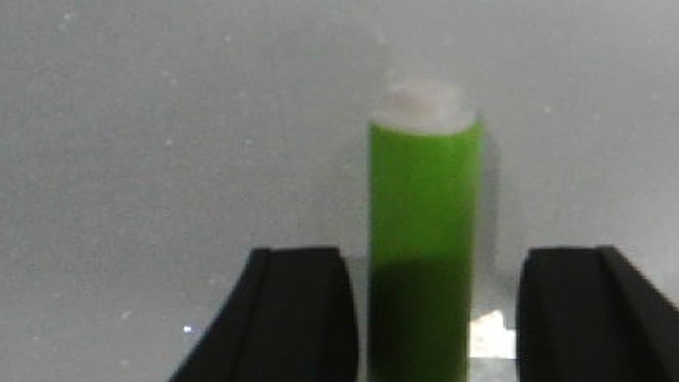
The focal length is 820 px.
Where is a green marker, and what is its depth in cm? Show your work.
Pixel: (424, 135)
Edge pixels: (370, 294), (468, 295)
Span in the image = √((468 - 370)² + (295 - 294)²) = 98 px
Physical span ≈ 1.4 cm
Distance = focal length · physical span / span in the image = 820 · 1.4 / 98 = 11.7 cm
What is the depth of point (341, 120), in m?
0.123
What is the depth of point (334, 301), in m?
0.102
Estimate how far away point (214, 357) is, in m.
0.088
